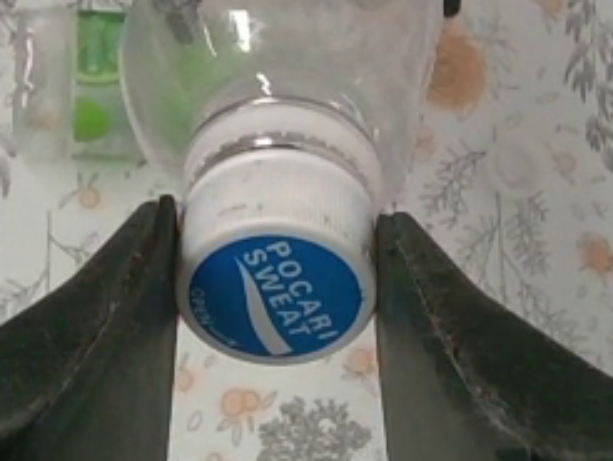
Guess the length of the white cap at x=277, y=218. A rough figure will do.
roughly 4 centimetres
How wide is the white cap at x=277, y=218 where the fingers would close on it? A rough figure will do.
roughly 3 centimetres
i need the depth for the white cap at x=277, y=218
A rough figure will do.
roughly 13 centimetres
